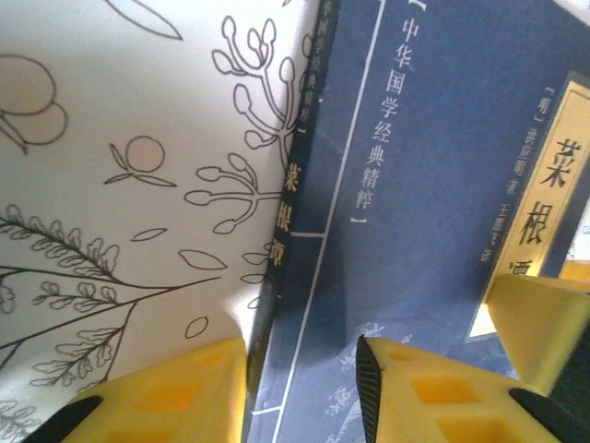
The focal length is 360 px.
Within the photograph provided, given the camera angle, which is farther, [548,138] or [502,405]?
[548,138]

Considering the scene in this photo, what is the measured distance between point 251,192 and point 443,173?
50 millimetres

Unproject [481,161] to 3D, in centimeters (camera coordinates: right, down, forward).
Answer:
(5.0, -1.7, 9.8)

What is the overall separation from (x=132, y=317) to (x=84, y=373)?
0.049 ft

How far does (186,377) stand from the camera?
7.0 cm

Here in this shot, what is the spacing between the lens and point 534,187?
11.6 cm

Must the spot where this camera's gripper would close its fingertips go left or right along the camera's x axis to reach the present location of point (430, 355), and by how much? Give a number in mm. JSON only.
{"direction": "right", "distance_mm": 27}

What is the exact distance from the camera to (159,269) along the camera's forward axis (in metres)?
0.075

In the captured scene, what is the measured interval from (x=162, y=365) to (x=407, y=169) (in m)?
0.070

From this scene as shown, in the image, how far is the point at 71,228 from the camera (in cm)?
6.4

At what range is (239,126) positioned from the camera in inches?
2.86

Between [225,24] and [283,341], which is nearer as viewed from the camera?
[225,24]

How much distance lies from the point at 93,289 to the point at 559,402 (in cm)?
11.7

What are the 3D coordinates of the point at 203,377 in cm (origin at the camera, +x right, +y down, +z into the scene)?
(-1.9, 3.0, 7.0)

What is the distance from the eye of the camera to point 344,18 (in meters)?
0.066

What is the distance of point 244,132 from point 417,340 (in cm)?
8.5

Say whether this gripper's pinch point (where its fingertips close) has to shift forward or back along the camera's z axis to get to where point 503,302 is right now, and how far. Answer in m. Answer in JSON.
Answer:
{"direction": "forward", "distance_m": 0.027}

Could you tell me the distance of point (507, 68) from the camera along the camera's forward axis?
90 millimetres

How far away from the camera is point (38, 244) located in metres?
0.062

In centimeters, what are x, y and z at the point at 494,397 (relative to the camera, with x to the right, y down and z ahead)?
(3.4, 3.0, 6.1)

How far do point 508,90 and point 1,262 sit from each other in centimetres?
11.8

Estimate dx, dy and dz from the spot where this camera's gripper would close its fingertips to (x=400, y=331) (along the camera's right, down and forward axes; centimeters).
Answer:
(2.9, -0.1, 1.5)

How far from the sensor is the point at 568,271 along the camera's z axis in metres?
0.147

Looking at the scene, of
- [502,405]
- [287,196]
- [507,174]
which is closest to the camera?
[502,405]

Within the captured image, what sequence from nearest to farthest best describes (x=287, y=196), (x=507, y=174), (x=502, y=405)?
(x=502, y=405) → (x=287, y=196) → (x=507, y=174)

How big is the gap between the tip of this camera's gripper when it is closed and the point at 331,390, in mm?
18
